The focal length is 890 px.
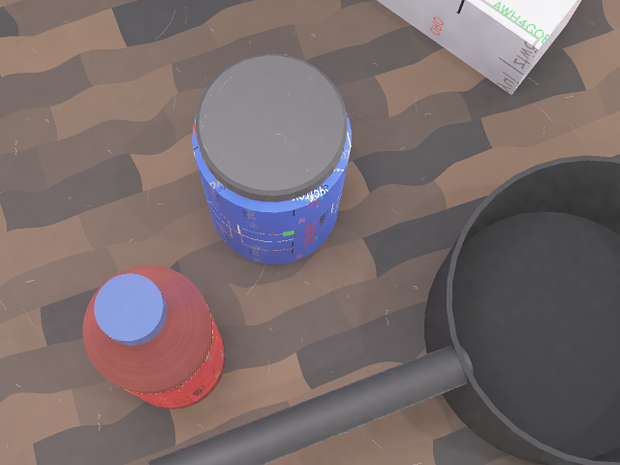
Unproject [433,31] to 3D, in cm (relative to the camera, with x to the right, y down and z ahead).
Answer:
(8.5, -13.8, 61.1)

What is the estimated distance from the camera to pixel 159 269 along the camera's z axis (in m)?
0.44

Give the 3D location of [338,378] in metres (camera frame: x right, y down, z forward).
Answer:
(0.018, 0.091, 0.557)

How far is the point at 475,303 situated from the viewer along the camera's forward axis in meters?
0.57

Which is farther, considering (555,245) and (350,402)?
(555,245)

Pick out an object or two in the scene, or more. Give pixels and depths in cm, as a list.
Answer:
- jar (272, 156): 44.5 cm
- bottle (154, 337): 40.6 cm

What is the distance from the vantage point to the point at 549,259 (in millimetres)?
577

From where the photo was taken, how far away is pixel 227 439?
0.43 meters

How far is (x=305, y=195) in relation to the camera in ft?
1.50

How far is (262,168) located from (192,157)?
0.16 m

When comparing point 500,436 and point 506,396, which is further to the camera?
point 506,396

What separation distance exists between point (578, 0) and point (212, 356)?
0.32 metres

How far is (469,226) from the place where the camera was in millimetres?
487

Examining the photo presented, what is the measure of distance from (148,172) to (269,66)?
164mm

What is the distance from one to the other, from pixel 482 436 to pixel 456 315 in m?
0.08

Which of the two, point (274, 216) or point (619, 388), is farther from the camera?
point (619, 388)

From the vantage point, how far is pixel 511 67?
1.912 ft

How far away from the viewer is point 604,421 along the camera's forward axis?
551 millimetres
